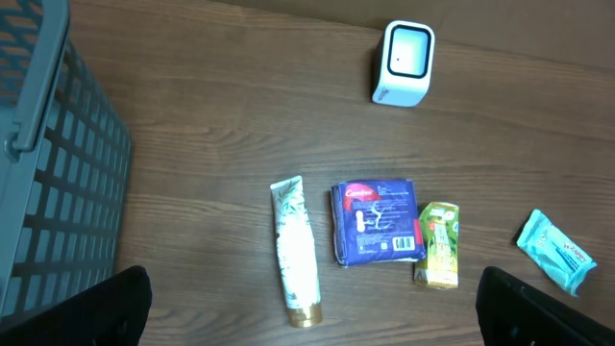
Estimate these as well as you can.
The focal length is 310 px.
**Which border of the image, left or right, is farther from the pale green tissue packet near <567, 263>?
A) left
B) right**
A

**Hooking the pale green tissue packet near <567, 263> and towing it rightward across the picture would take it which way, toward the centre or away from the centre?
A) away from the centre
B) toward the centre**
A

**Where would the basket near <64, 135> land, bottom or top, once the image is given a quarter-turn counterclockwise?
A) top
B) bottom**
B

